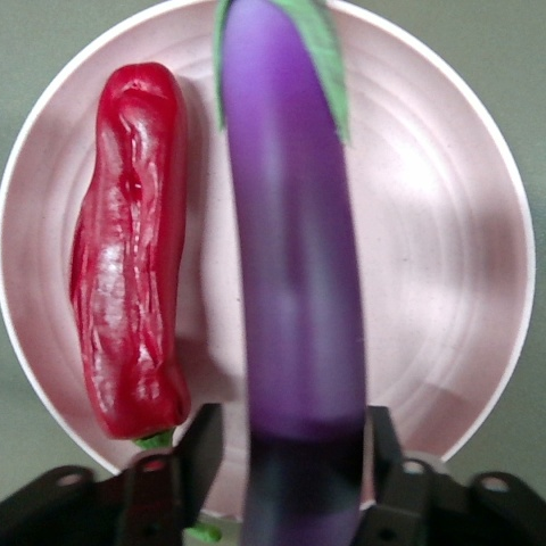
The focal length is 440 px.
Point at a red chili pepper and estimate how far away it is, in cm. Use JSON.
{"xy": [131, 263], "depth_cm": 15.4}
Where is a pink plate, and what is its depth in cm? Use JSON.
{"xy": [445, 263], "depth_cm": 17.3}
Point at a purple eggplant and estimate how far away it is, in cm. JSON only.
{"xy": [296, 284], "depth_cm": 14.2}
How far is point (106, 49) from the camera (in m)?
0.146
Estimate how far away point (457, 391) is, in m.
0.173
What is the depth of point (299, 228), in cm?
14.0
